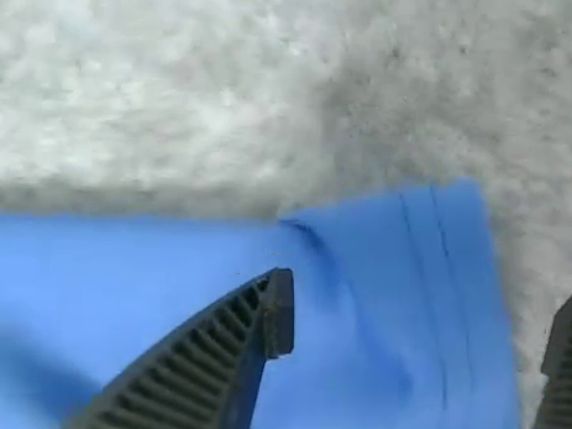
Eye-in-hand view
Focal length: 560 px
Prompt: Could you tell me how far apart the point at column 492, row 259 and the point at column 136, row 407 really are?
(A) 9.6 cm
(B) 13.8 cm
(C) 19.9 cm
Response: A

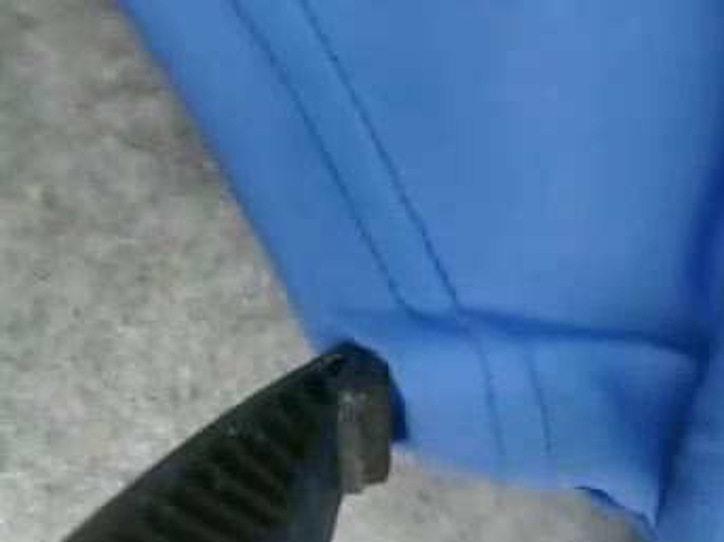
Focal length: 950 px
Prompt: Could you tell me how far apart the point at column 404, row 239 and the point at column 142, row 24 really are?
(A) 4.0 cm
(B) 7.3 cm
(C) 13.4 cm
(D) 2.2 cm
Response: A

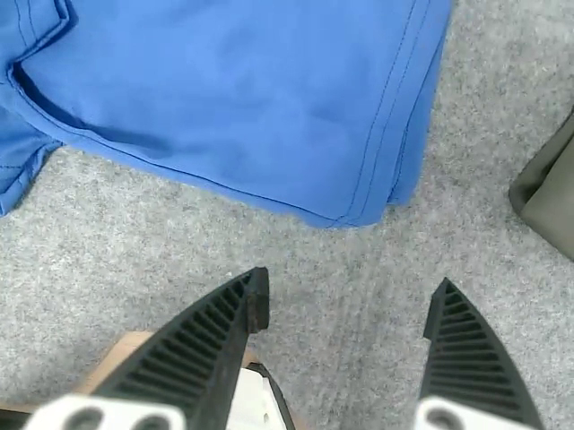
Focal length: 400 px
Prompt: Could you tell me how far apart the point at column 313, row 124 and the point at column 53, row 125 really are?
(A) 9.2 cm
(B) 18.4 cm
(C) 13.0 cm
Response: C

